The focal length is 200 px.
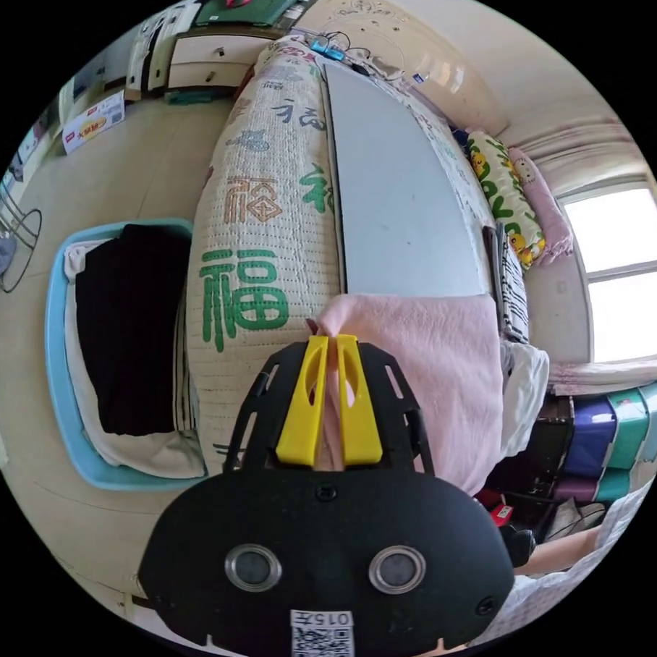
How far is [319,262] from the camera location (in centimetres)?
24.7

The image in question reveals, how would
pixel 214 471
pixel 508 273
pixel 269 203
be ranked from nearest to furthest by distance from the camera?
1. pixel 214 471
2. pixel 269 203
3. pixel 508 273

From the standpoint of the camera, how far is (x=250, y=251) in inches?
8.19

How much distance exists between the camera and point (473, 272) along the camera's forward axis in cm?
47.0

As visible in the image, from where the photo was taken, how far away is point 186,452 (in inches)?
12.52

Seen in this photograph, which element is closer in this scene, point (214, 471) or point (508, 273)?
point (214, 471)

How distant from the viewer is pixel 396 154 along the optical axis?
1.244ft

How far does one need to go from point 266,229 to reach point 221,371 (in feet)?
0.553

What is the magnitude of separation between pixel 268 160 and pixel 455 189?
0.686 meters

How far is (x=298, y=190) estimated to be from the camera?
0.247m

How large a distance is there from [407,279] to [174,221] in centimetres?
47.0

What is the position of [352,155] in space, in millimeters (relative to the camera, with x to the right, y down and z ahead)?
(42, -323, 296)

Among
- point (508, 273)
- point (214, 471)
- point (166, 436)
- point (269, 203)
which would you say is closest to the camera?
point (214, 471)

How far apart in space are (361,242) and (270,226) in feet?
0.413

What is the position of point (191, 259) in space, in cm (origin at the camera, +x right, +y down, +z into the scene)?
(-16.8, -8.5, 20.7)

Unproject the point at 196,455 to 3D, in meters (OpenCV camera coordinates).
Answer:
(-0.287, 0.272, 0.331)

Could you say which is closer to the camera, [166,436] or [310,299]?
[310,299]

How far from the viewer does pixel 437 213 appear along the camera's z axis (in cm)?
41.1

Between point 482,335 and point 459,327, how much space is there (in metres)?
0.060

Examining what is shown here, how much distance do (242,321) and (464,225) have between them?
671mm

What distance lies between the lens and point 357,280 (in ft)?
0.837

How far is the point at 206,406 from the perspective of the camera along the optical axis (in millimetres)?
180

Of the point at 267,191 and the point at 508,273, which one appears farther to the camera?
the point at 508,273
